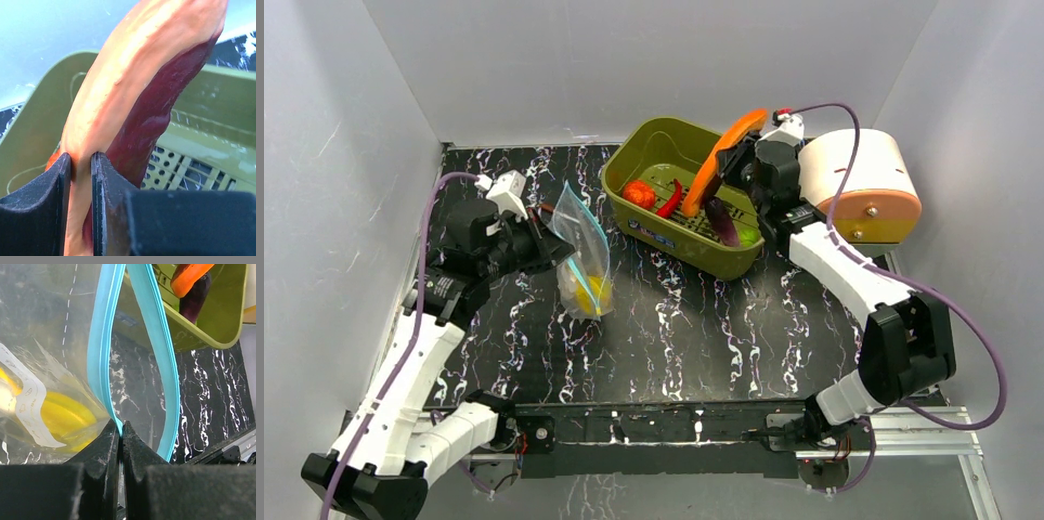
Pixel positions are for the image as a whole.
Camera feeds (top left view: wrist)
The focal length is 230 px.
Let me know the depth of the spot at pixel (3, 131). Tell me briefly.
Roughly 24.0 inches from the viewpoint.
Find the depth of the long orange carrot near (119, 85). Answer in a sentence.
That's 4.7 inches.
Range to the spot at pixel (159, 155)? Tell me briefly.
Roughly 15.3 inches.
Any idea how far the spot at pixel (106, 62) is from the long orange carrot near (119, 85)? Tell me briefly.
Roughly 0.6 inches.
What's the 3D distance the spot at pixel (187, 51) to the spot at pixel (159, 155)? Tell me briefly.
approx 10.7 inches
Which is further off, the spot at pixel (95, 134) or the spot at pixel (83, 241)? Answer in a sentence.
The spot at pixel (83, 241) is deeper.
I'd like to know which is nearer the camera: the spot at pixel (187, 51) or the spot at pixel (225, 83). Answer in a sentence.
The spot at pixel (187, 51) is closest.
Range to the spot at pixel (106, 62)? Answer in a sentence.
I'd say 4.8 inches.
